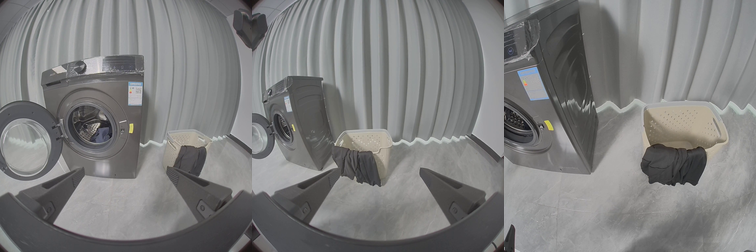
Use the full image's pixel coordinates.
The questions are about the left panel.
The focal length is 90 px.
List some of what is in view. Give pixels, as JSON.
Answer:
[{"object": "broad curved guard", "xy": [124, 242]}]

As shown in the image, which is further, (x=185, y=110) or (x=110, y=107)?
(x=185, y=110)

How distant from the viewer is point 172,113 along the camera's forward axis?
38.88 inches

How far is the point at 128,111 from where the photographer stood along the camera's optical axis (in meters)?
0.417

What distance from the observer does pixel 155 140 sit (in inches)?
44.34

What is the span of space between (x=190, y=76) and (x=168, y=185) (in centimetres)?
120.5

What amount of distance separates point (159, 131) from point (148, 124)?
20.4 centimetres

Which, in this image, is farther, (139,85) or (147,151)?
(147,151)

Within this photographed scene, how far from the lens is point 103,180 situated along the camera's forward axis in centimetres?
63.2

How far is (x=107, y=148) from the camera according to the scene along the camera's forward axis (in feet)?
1.684

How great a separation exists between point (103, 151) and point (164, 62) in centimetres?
104.3

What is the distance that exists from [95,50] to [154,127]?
3.683 feet

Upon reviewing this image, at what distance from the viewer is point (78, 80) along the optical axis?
0.350 metres

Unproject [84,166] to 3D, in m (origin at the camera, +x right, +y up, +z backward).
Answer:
(-0.326, -0.317, -0.589)

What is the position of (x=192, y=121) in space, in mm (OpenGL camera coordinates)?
(970, 60, -1049)

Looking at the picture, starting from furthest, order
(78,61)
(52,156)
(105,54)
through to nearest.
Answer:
(105,54) → (52,156) → (78,61)

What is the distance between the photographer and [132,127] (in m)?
0.448

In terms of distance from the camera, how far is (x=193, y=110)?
92.6 cm
